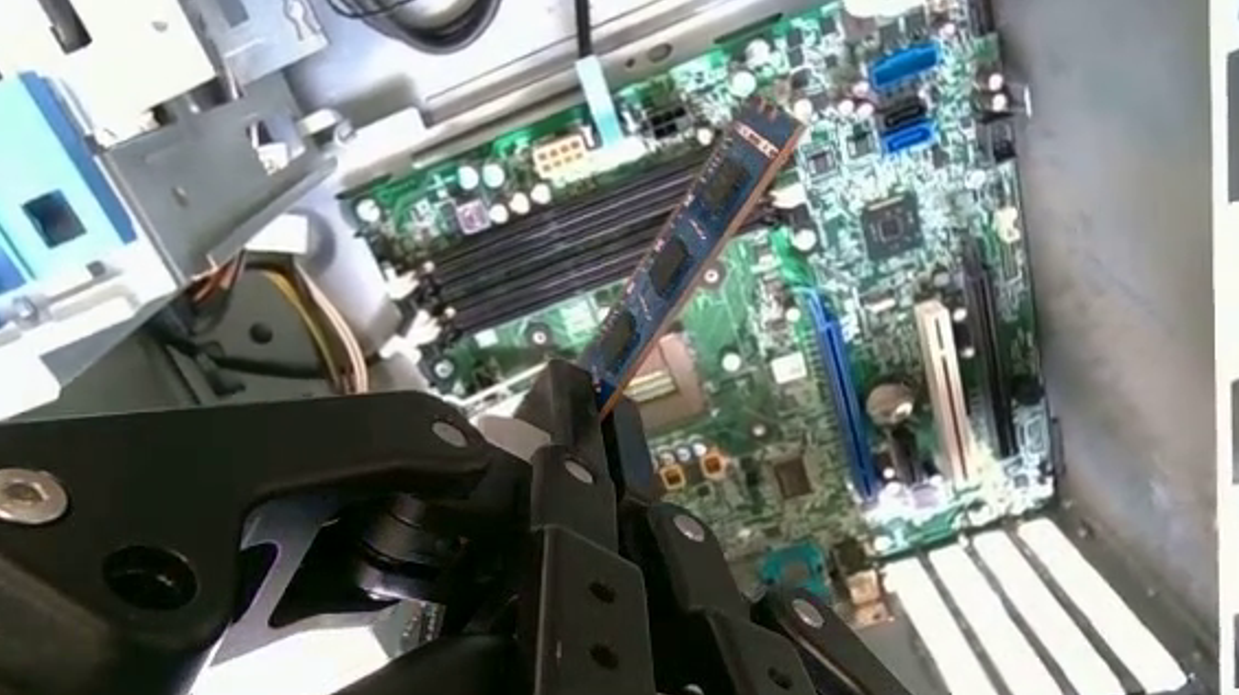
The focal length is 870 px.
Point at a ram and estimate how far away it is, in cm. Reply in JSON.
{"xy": [705, 215], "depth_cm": 14.8}
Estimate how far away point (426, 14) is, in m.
0.320
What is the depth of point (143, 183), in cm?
20.7
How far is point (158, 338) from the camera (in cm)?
37.4
